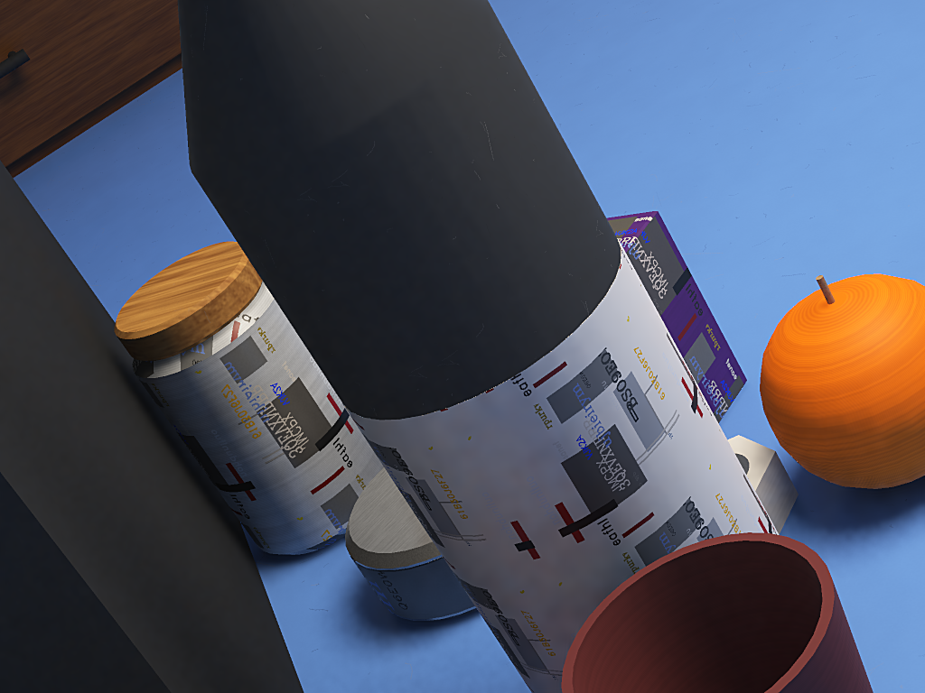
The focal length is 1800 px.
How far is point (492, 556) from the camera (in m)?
0.486
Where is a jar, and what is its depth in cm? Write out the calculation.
Location: (247, 399)
Endpoints: (162, 271), (338, 540)
Apparent span = sqrt((338 - 162)^2 + (540 - 271)^2) = 321 px
Physical span: about 13.5 cm
Depth = focal length * physical span / apparent span = 1800 * 13.5 / 321 = 75.7 cm
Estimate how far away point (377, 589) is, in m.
0.679
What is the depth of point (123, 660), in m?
0.446
